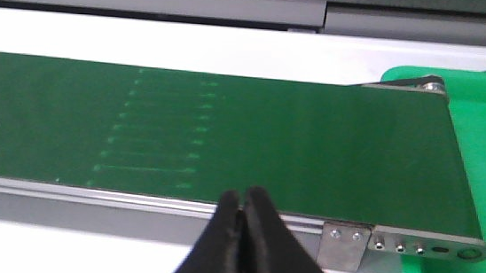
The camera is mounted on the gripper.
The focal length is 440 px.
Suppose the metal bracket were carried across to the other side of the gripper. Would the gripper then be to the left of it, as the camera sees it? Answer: no
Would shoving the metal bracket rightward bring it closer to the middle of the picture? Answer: no
